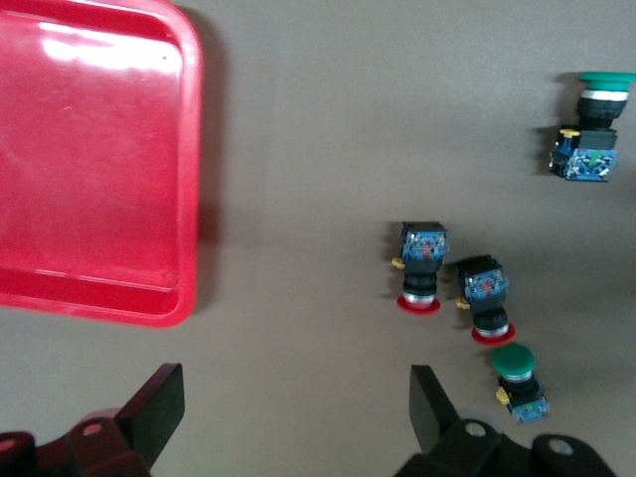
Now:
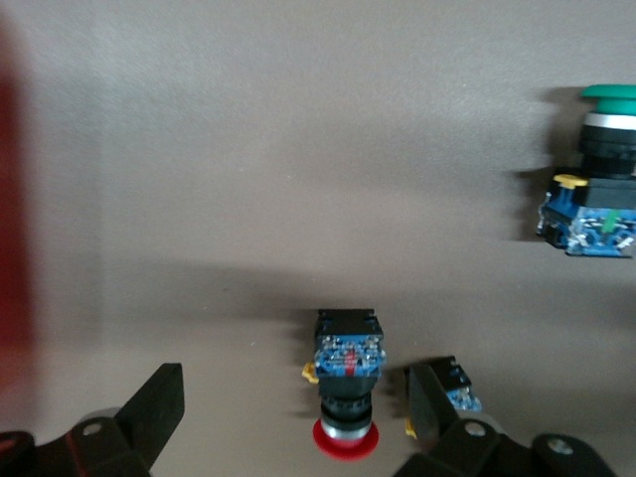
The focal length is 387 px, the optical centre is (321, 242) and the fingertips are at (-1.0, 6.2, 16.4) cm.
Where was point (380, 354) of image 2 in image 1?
[445, 245]
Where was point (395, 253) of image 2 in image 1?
[453, 184]
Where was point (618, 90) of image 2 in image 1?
[602, 75]
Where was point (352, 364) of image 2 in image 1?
[427, 251]
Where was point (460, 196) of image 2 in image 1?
[498, 145]
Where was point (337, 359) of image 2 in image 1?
[418, 248]
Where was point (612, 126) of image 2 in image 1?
[597, 98]
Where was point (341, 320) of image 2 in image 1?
[419, 225]
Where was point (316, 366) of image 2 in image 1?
[404, 254]
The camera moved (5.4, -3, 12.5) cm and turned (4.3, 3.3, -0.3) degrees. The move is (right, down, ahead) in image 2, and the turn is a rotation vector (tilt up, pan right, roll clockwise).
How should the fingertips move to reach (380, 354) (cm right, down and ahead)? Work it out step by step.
In image 1: (445, 245)
Lens distortion: small
Corrected for the turn = (445, 245) rotated by (-4.3, -3.3, 0.3) degrees = (421, 274)
Disparity in y = 274 − 354 = -80 px
Pixels from centre = 274 − 242 = 32 px
Depth = (focal length × move down − pixels from centre × move ahead) ÷ disparity = (387 × (-3) − 32 × 12.5) ÷ (-80) = (-1161 − 400) ÷ (-80) = -1561 ÷ (-80) = 19.5 cm
Right of the camera = (x − centre x) × depth ÷ focal length = (380 − 321) × 19.5 ÷ 387 = 3.0 cm
Down from the camera = (y − centre y) × depth ÷ focal length = (354 − 242) × 19.5 ÷ 387 = 5.6 cm
From the fingertips = (right, down, depth) − fingertips = (3.0, 5.6, 19.5) − (-1.0, 6.2, 16.4) = (4.0, -0.6, 3.1) cm
Between the fingers? no
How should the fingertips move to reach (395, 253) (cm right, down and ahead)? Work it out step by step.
In image 1: (453, 184)
Lens distortion: small
Corrected for the turn = (453, 184) rotated by (-4.3, -3.3, 0.3) degrees = (428, 215)
Disparity in y = 215 − 253 = -38 px
Pixels from centre = 215 − 242 = -27 px
Depth = (focal length × move down − pixels from centre × move ahead) ÷ disparity = (387 × (-3) − (-27) × 12.5) ÷ (-38) = (-1161 − (-337.5)) ÷ (-38) = -823.5 ÷ (-38) = 21.7 cm
Right of the camera = (x − centre x) × depth ÷ focal length = (395 − 321) × 21.7 ÷ 387 = 4.1 cm
Down from the camera = (y − centre y) × depth ÷ focal length = (253 − 242) × 21.7 ÷ 387 = 0.6 cm
From the fingertips = (right, down, depth) − fingertips = (4.1, 0.6, 21.7) − (-1.0, 6.2, 16.4) = (5.1, -5.6, 5.3) cm
Between the fingers? no
